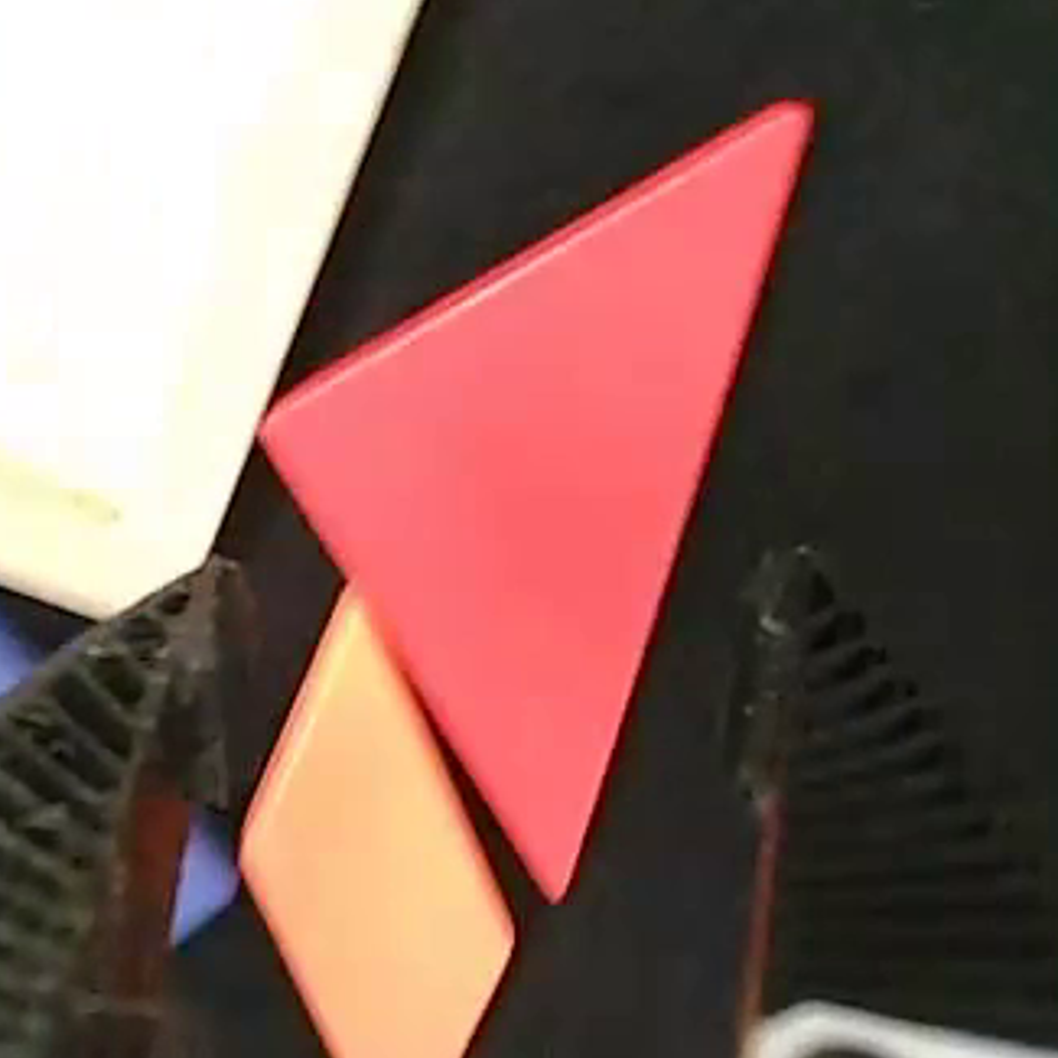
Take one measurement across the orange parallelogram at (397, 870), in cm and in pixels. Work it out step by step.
Real size: about 2.6 cm
Opposite edges: (272, 931), (474, 834)
Size in the image = sqrt((474 - 272)^2 + (931 - 834)^2) = 224 px
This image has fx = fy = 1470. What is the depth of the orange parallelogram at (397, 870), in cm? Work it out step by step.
Depth = focal length * real size / size in the image = 1470 * 2.6 / 224 = 17.1 cm
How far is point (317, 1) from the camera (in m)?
0.16
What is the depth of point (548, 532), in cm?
17.1
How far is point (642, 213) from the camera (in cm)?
16.3
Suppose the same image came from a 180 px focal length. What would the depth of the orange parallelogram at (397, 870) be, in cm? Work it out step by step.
Depth = focal length * real size / size in the image = 180 * 2.6 / 224 = 2.1 cm
